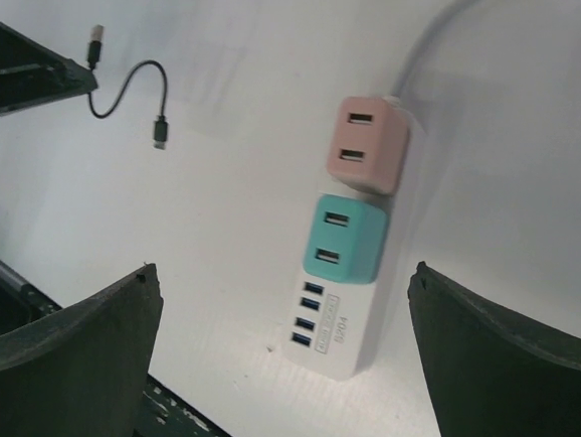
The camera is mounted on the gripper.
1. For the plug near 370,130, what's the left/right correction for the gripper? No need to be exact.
Right 0.04 metres
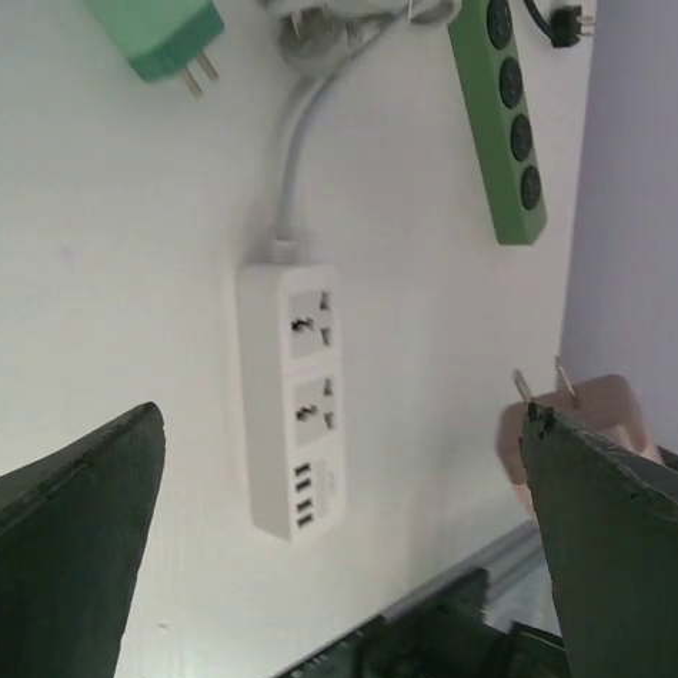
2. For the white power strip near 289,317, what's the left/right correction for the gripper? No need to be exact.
Left 0.03 metres
